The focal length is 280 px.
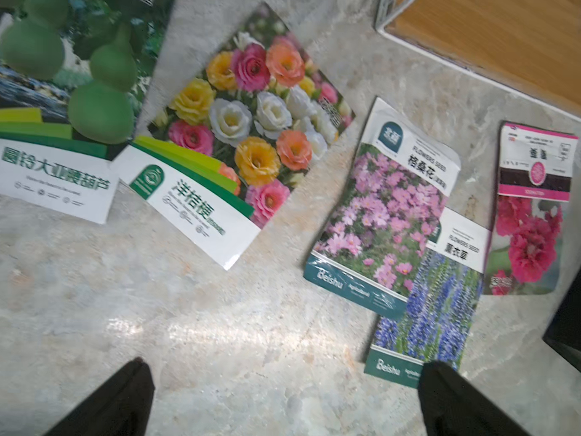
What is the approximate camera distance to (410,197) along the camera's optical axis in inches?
10.72

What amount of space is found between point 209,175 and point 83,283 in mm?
122

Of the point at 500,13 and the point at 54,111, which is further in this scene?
the point at 500,13

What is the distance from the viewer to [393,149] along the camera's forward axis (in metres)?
0.27

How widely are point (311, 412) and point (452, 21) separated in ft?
1.23

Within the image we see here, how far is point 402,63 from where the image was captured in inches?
10.45

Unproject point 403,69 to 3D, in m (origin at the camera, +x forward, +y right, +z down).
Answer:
(0.266, 0.106, -0.131)

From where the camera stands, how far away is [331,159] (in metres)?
0.26

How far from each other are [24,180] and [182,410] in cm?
20.8

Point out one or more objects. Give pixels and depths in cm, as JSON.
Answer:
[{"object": "mixed-rose bag", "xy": [249, 132], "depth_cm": 23.5}, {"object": "pink-flower bag", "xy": [381, 207], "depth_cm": 26.7}, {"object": "gourd bag", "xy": [30, 71], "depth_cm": 19.3}]

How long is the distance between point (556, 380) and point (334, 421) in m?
0.29

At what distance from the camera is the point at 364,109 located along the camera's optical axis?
261 mm

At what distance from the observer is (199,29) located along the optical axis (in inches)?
8.60

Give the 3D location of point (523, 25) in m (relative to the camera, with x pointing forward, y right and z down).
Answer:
(0.290, 0.237, -0.184)

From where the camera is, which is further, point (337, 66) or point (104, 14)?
point (337, 66)

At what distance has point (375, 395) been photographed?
0.946ft

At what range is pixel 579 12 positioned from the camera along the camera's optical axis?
0.31 metres
